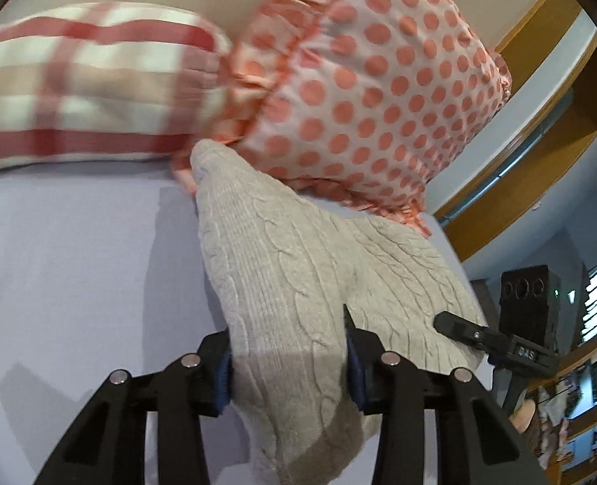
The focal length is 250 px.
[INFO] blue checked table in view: Nope.
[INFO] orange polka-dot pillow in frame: Yep.
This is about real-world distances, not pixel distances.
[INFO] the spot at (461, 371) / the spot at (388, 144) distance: 0.311 metres.
